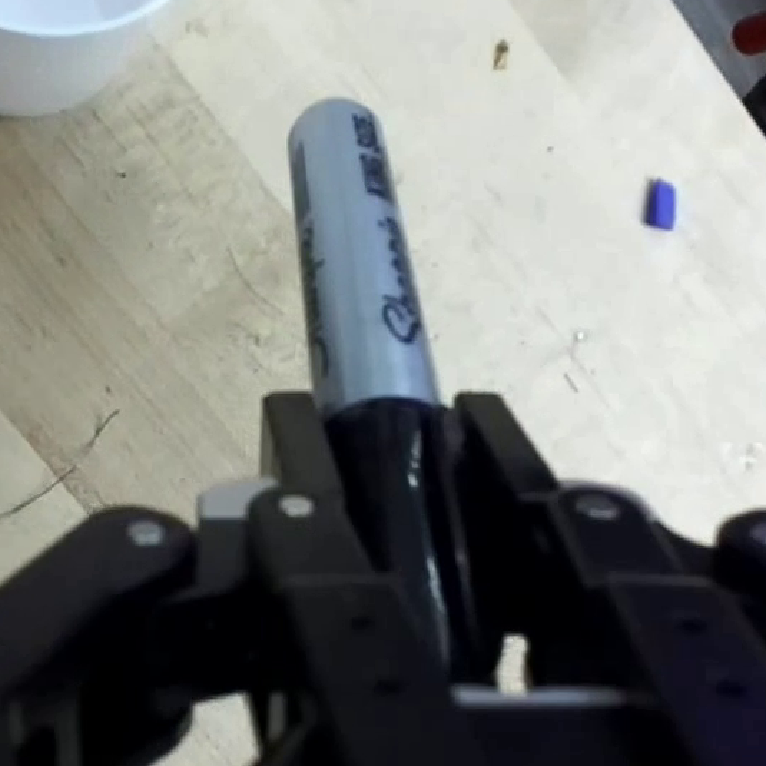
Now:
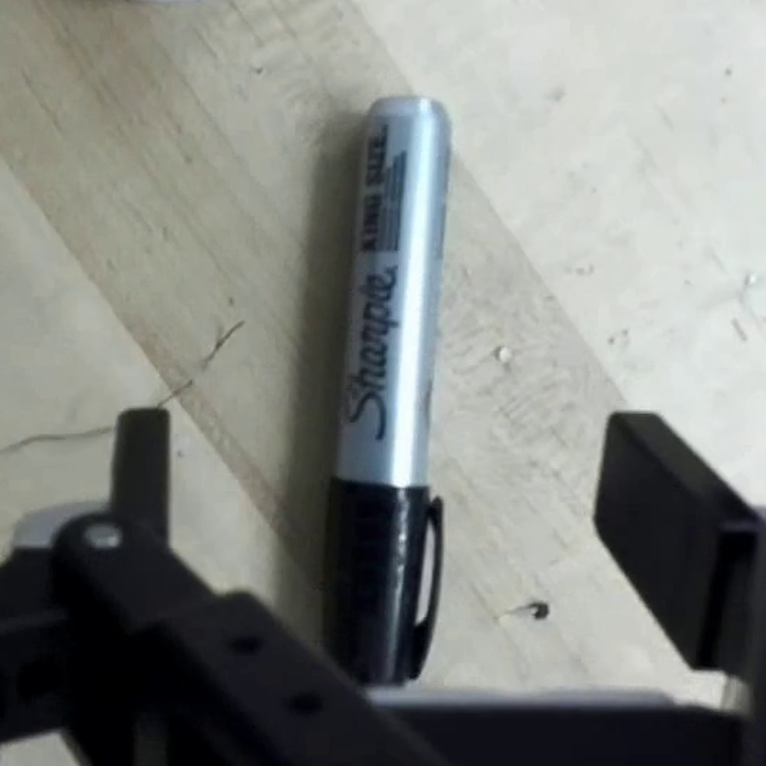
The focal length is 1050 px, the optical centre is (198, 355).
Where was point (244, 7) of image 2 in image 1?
[106, 117]
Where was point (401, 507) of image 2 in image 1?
hidden
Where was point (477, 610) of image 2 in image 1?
hidden
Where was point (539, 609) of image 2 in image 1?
hidden
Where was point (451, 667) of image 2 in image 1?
hidden
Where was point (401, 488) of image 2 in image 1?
hidden
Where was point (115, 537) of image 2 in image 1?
on the gripper
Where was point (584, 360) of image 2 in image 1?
hidden
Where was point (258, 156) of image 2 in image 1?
[126, 255]
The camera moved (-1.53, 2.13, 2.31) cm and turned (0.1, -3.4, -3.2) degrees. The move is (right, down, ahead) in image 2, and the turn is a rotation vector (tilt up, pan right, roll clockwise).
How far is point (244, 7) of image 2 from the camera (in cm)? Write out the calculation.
In image 1: (106, 117)
Lens distortion: small
With the camera's turn undone = (106, 117) rotated by (-0.1, 3.4, 3.2) degrees = (182, 117)
Parallax in y = 117 - 7 = 110 px
Pixels from centre = 117 - 355 = -238 px
Depth = (focal length * move down - pixels from centre * move ahead) / parallax = (1050 * 2.13 - (-238) * 2.31) / 110 = (2236.5 - (-549.78)) / 110 = 2786.28 / 110 = 25.3 cm
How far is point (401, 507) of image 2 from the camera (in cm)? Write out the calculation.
In image 1: hidden, so can't triangulate
Depth ≈ 24.2 cm
